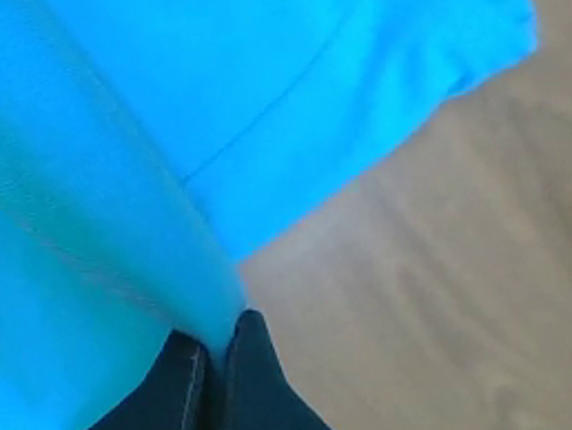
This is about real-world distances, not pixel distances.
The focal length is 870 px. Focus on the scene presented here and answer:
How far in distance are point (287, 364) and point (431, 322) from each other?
0.050 meters

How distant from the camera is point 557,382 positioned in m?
0.305

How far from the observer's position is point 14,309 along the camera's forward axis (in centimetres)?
22.9

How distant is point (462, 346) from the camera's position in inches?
11.55

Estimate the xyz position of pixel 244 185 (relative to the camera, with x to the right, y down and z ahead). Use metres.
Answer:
(-0.013, -0.009, 0.263)

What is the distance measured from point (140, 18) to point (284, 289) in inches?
3.69

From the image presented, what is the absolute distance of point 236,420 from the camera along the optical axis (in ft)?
0.312

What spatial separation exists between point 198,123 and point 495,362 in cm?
13.1

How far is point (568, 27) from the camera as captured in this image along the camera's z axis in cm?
27.3

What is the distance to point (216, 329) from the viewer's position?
0.437ft

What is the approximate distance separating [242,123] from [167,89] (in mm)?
24

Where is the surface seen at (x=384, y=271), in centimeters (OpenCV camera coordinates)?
(3.1, 1.8, 28.1)

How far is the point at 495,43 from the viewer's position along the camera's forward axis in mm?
267

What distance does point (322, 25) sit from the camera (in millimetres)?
254

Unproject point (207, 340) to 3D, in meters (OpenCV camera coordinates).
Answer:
(-0.012, 0.018, 0.128)

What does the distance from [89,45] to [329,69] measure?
2.74 inches

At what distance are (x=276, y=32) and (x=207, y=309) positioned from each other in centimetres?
13.2

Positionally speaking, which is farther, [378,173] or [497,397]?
[497,397]

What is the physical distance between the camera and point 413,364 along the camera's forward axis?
0.291 m
